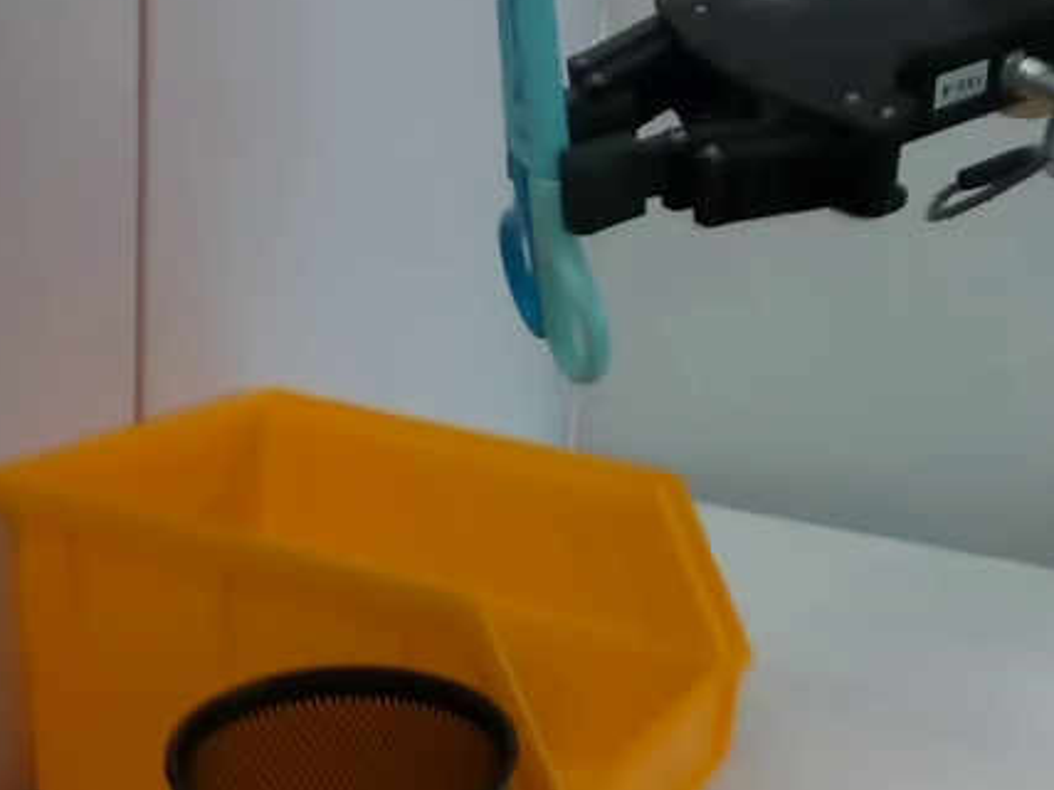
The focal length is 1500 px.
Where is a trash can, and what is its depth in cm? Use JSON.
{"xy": [566, 576], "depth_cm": 54.6}
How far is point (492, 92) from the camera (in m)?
0.752
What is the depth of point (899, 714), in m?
0.635
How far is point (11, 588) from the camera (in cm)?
49.5
